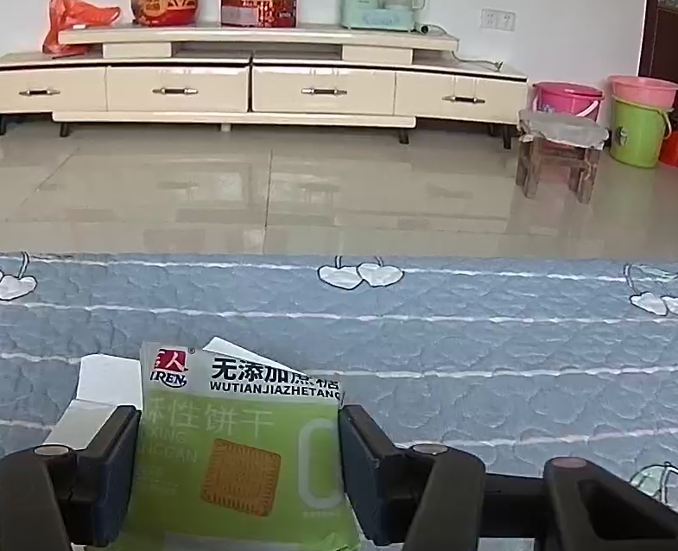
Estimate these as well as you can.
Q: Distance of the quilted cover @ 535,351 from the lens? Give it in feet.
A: 1.2
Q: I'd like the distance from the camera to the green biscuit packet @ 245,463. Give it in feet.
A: 0.4
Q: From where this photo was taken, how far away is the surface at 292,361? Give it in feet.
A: 1.1
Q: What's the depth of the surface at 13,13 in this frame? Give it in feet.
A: 7.7
